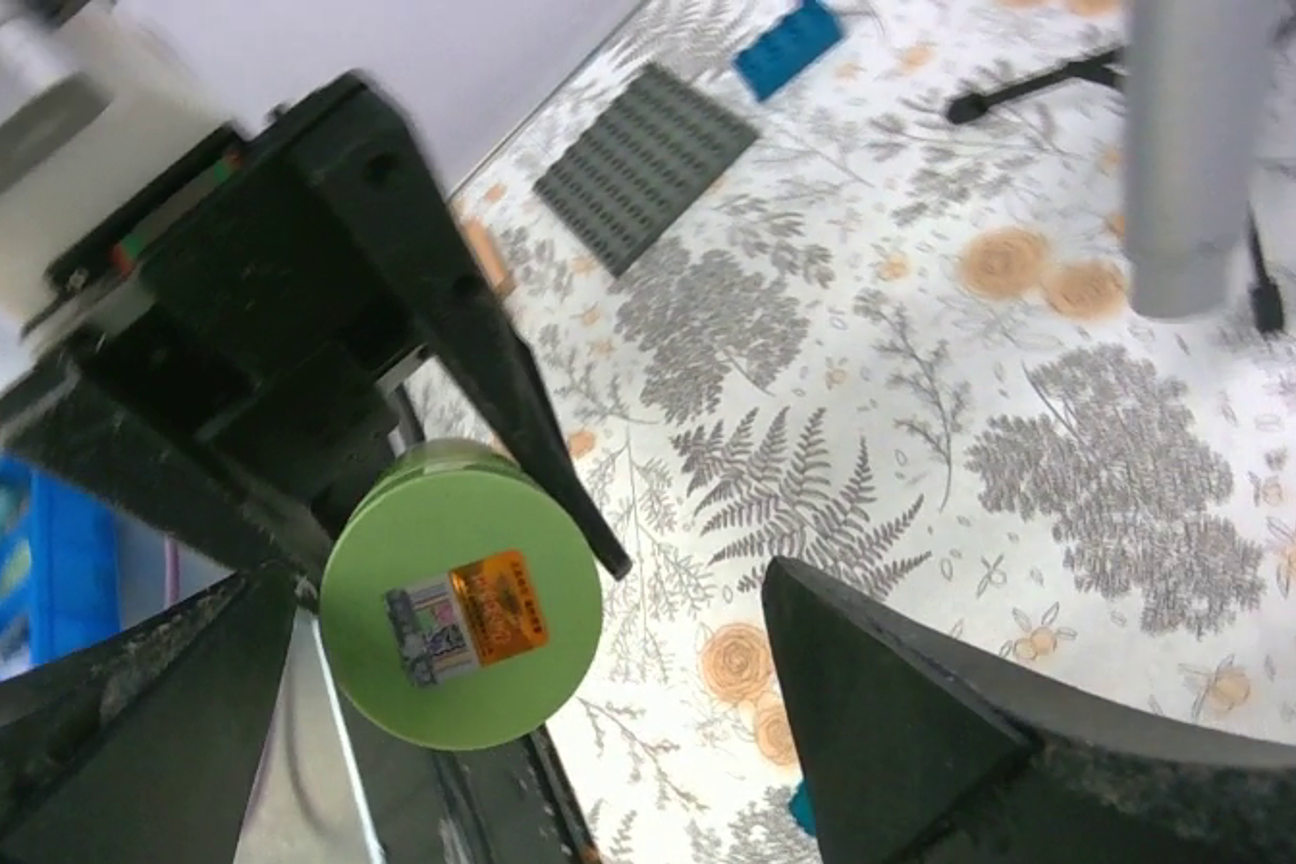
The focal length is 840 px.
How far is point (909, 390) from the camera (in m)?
0.416
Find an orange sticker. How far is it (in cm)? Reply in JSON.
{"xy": [473, 616], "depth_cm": 14.2}
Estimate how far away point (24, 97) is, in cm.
11.2
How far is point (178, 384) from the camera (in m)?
0.191
